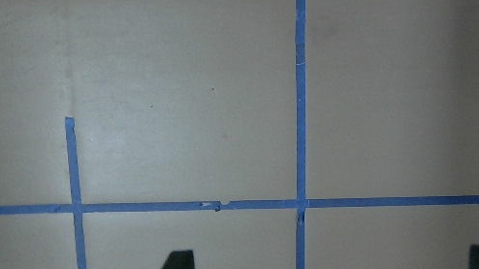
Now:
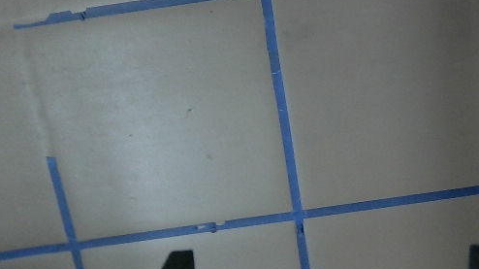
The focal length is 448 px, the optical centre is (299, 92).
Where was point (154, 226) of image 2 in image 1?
[160, 198]
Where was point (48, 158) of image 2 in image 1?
[67, 118]
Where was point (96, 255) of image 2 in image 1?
[97, 220]
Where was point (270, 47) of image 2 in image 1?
[297, 39]
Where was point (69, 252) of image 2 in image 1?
[71, 214]
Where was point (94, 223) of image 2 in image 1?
[102, 188]
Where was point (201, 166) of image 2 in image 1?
[215, 144]
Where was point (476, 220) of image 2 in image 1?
[468, 229]
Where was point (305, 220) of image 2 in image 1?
[307, 210]
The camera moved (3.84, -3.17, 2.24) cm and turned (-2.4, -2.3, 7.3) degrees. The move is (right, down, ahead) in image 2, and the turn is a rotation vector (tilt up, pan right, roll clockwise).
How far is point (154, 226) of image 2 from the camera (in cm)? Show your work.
In image 1: (160, 198)
Lens distortion: small
With the camera's turn undone = (160, 198) rotated by (2.4, 2.3, -7.3) degrees = (194, 193)
Shift in x = 194 − 154 = 40 px
Pixels from centre = 194 − 299 = -105 px
Depth = (focal length × move right − pixels from centre × move ahead) / shift = (448 × 3.84 − (-105) × 2.24) / 40 = (1720.32 − (-235.2)) / 40 = 1955.52 / 40 = 48.9 cm
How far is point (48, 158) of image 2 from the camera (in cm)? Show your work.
In image 1: (67, 118)
Lens distortion: small
With the camera's turn undone = (67, 118) rotated by (2.4, 2.3, -7.3) degrees = (94, 126)
Shift in x = 94 − 48 = 46 px
Pixels from centre = 94 − 299 = -205 px
Depth = (focal length × move right − pixels from centre × move ahead) / shift = (448 × 3.84 − (-205) × 2.24) / 46 = (1720.32 − (-459.2)) / 46 = 2179.52 / 46 = 47.4 cm
